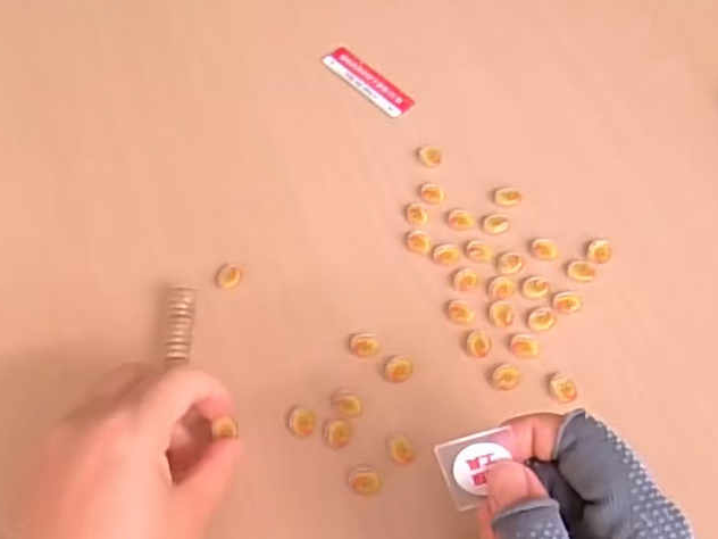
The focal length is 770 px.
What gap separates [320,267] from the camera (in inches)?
16.55

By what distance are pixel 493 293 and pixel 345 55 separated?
0.197 m

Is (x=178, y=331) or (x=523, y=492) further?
(x=178, y=331)

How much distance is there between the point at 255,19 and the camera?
532mm

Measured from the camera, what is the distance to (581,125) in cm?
47.5

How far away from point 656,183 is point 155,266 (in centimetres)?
29.0

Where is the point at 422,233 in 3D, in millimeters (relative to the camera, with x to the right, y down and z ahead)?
(35, -20, 429)

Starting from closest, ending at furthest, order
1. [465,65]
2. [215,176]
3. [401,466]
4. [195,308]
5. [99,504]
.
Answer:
1. [99,504]
2. [401,466]
3. [195,308]
4. [215,176]
5. [465,65]

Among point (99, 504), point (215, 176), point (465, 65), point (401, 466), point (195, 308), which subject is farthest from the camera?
point (465, 65)

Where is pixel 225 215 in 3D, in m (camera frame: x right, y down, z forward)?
(-0.077, -0.031, 0.441)

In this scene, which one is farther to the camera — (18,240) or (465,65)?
(465,65)

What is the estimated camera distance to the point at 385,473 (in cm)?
35.9

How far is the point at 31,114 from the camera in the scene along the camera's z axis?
49.0 cm

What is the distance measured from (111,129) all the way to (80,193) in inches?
2.04

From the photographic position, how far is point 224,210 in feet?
1.451

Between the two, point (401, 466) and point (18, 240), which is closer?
point (401, 466)

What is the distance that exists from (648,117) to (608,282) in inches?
4.95

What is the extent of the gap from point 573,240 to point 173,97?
0.865 ft

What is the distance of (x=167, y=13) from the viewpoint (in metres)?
0.542

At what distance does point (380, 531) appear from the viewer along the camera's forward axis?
0.347m

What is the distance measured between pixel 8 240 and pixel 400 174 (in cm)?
23.2

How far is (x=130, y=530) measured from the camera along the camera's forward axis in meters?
0.282

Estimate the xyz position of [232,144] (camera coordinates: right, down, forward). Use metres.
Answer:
(-0.078, -0.076, 0.467)
